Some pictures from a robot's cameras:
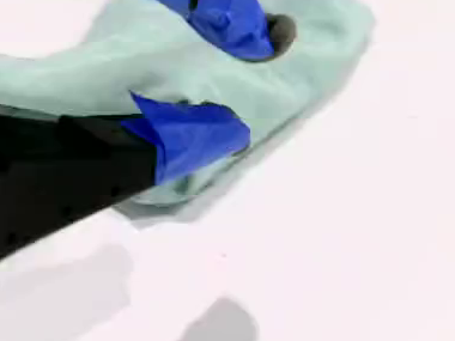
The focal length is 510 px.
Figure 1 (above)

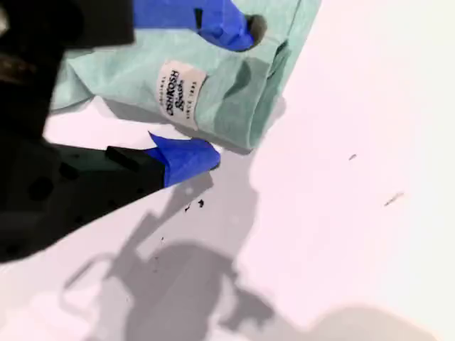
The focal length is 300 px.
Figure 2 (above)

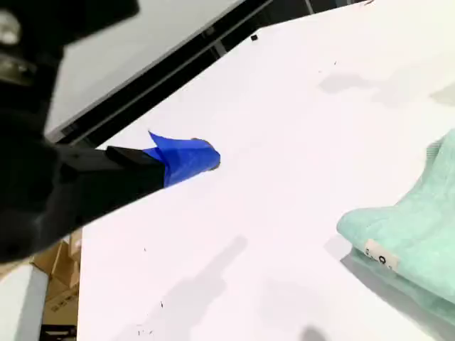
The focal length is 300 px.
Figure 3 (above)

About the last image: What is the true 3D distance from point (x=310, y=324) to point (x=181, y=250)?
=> roughly 13.5 centimeters
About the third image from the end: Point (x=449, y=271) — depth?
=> I'd say 14.0 centimeters.
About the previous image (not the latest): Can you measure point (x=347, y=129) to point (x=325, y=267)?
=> About 5.7 centimeters apart.
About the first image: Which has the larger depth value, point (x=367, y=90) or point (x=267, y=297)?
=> Point (x=367, y=90).
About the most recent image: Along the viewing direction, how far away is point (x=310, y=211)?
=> The depth is 21.3 centimeters.
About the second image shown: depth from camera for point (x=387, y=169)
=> Maybe 11.0 centimeters.
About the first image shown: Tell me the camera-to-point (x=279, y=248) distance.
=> Roughly 15.6 centimeters.
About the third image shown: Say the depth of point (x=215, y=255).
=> It's 23.5 centimeters away.
